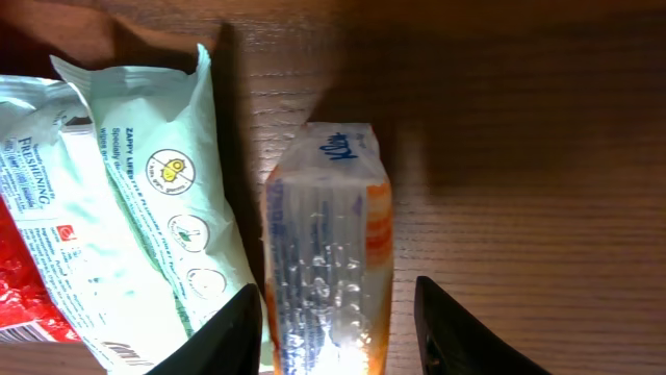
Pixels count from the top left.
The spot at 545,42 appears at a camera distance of 97 millimeters.
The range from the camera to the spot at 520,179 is 113 millimeters.
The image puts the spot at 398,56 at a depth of 102 millimeters.
